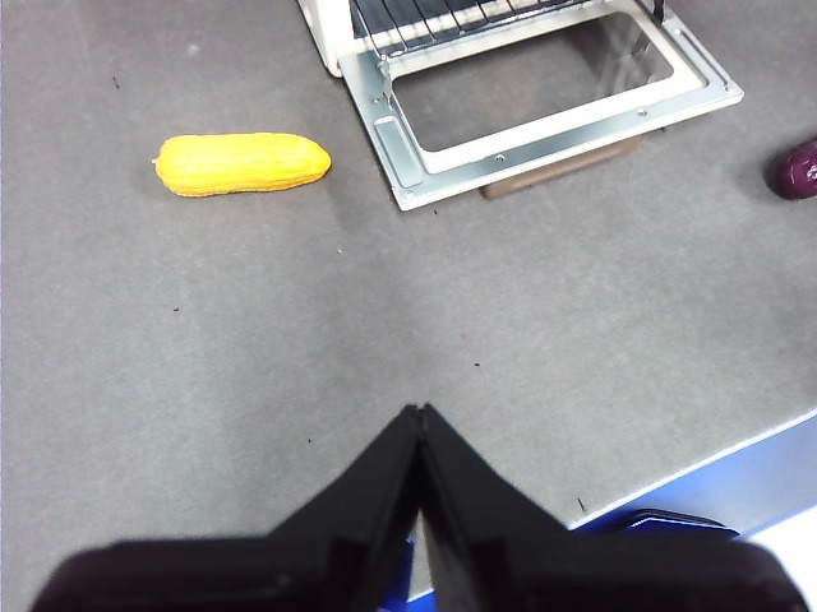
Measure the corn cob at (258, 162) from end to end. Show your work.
True size: about 13.8 cm
Opposite edges: (155, 167), (331, 160)
Size in the image = sqrt((331 - 155)^2 + (167 - 160)^2) = 176 px
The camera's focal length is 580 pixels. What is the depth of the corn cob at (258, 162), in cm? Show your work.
Distance from the camera = focal length * true size / size in the image = 580 * 13.8 / 176 = 45.5 cm
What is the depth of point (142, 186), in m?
0.49
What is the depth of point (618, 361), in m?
0.43
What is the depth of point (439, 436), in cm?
11.1
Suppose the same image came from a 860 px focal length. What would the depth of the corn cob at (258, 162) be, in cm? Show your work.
Distance from the camera = focal length * true size / size in the image = 860 * 13.8 / 176 = 67.4 cm
